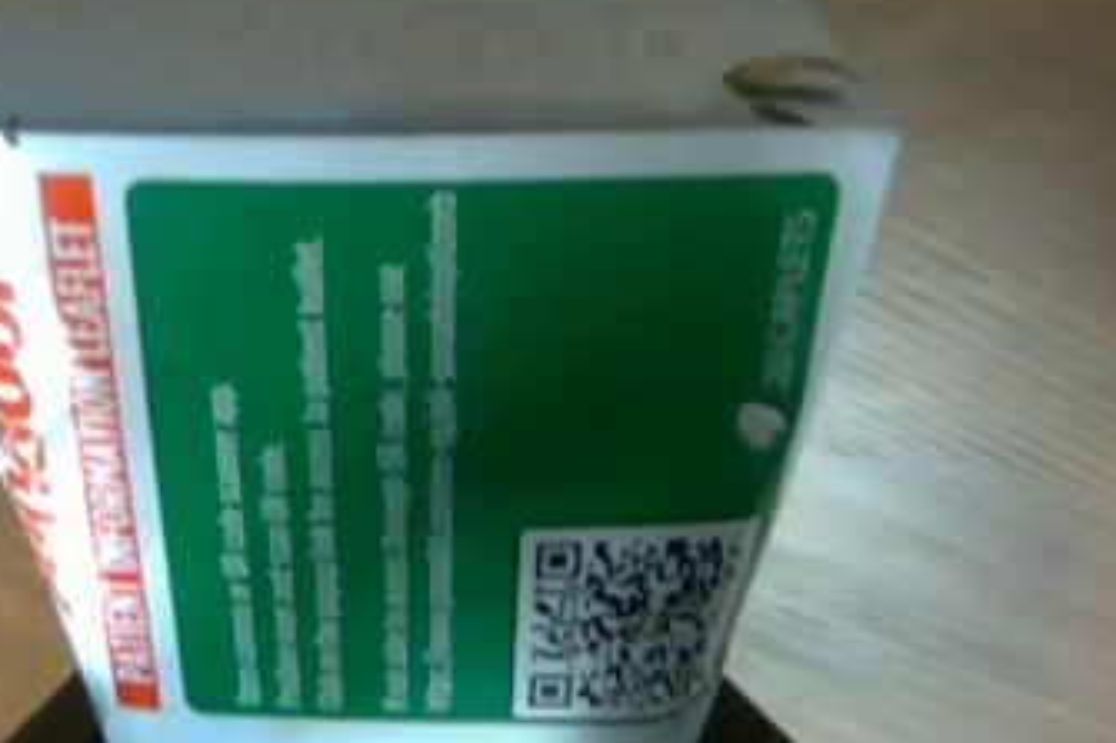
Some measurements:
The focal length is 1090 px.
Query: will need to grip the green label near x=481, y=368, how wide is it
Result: Around 34 mm across.
